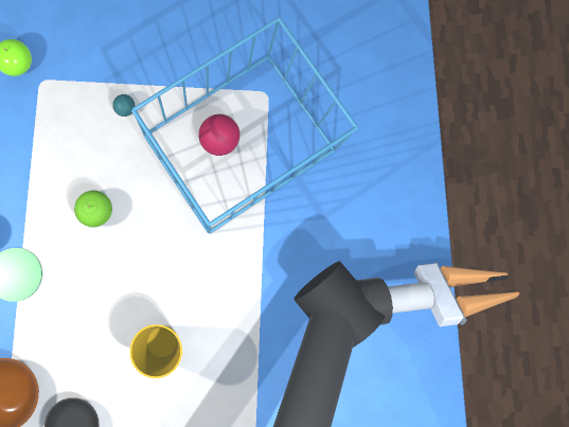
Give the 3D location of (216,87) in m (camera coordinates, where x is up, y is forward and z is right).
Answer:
(0.232, 0.950, -0.125)

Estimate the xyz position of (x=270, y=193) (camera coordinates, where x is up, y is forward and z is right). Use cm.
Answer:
(3.7, 94.2, -2.6)

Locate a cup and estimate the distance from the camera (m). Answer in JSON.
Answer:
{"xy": [156, 351], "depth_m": 0.885}

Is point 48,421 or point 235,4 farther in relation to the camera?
point 235,4

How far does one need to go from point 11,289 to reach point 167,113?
1.365 ft

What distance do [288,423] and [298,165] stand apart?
36.1 centimetres

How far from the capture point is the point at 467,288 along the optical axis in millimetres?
1636

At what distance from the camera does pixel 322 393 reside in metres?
0.704

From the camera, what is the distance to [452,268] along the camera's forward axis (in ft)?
2.879

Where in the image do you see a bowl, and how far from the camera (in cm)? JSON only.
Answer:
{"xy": [71, 426], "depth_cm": 85.1}

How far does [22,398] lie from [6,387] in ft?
0.111

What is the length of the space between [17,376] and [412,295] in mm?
663

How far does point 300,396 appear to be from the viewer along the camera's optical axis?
27.50 inches

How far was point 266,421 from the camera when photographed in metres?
0.904

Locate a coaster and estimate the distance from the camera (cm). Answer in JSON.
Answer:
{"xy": [15, 274], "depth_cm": 86.4}

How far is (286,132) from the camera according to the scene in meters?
0.966

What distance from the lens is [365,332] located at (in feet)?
2.548

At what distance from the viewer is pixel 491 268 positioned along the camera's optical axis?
1.653m
